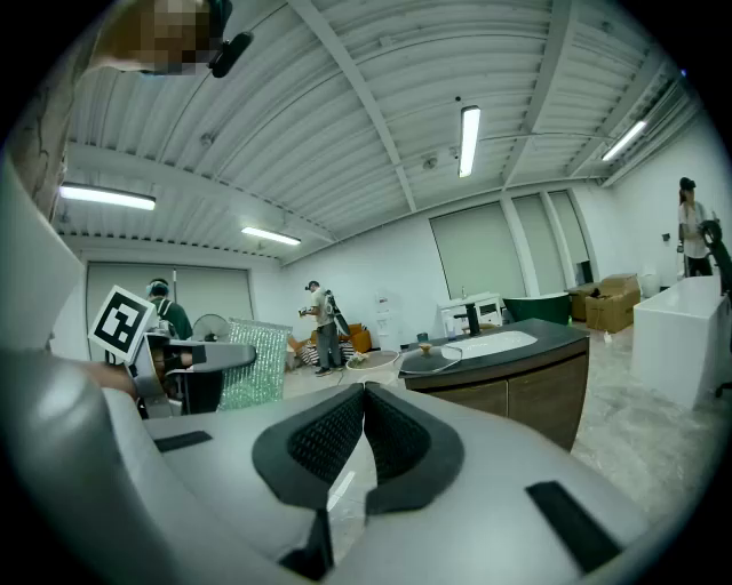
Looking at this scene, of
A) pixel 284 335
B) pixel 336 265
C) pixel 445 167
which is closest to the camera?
pixel 284 335

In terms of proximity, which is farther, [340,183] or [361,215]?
[361,215]

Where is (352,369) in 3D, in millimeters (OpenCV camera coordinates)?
(-148, 713, 1673)

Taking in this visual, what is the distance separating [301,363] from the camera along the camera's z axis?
3713 millimetres

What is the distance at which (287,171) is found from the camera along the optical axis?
1.714m

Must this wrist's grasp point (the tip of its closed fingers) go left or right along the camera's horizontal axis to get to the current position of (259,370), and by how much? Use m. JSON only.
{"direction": "left", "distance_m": 0.118}

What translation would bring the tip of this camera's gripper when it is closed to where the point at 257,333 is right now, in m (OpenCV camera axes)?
(-0.125, -0.013, 0.079)

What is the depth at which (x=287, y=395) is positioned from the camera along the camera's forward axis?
7.329 ft

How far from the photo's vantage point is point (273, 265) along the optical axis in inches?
172.14

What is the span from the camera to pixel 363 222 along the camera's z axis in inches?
138.05

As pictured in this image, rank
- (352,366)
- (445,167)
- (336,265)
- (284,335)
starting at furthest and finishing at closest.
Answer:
(336,265)
(445,167)
(352,366)
(284,335)

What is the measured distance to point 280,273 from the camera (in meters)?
4.549

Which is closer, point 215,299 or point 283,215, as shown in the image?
point 283,215

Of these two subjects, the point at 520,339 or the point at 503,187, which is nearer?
the point at 520,339

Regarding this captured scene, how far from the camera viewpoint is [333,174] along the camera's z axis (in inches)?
77.95

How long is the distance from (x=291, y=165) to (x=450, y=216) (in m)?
2.977

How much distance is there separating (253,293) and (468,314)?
4.416 metres

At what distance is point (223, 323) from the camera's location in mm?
2287

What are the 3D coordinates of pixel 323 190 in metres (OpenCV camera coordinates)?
(-0.657, -1.627, 2.253)

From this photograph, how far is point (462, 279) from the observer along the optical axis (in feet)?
10.083

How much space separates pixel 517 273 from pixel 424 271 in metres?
1.846

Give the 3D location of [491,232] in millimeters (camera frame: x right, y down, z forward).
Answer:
(2428, -1322, 2818)

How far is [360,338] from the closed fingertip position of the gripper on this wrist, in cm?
337.4

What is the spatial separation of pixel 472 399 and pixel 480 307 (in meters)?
2.499

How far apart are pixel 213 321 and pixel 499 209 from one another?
18.189 feet

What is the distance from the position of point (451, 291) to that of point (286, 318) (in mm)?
4159

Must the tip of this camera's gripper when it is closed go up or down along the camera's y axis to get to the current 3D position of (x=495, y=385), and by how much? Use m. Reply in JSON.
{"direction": "down", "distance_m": 0.256}
